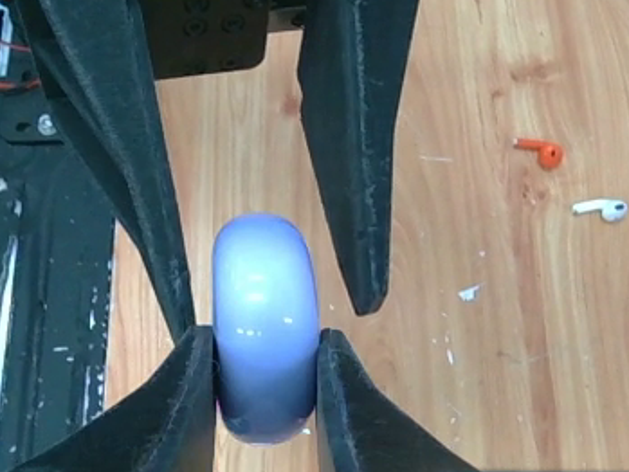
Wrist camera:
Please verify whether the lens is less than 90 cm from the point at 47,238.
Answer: yes
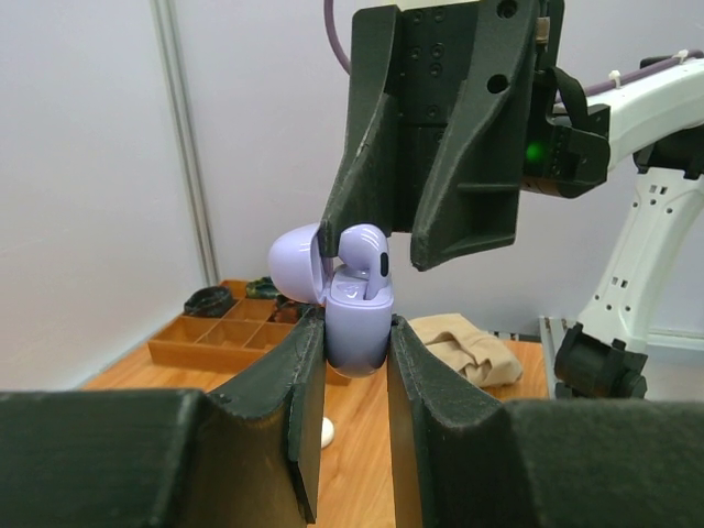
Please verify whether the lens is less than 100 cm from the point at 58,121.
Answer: yes
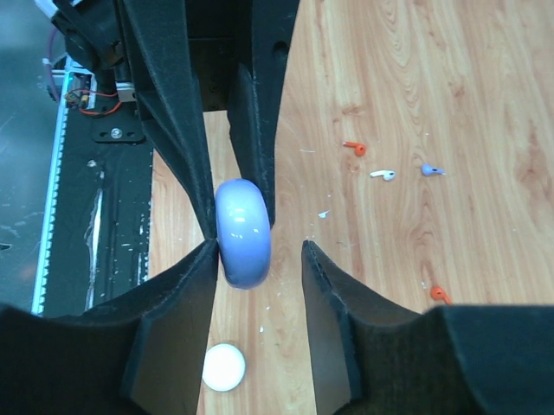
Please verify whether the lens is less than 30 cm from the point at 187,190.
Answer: yes
